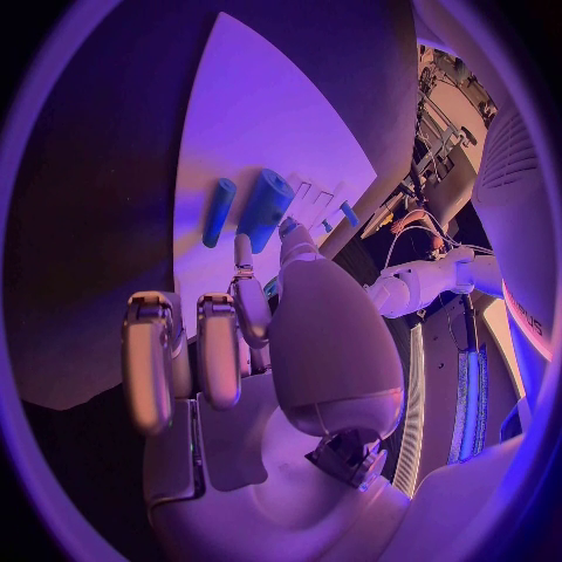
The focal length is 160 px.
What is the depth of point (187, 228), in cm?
11.5
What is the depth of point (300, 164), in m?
0.140
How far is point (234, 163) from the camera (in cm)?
9.9
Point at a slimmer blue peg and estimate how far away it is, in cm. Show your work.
Position in the image: (219, 210)
Endpoints: (206, 246), (228, 180)
Size in pixels = sqrt((228 - 206)**2 + (246 - 180)**2) = 70 px
Real size ~ 4.8 cm
Depth = focal length * real size / size in pixels = 160 * 4.8 / 70 = 11.0 cm
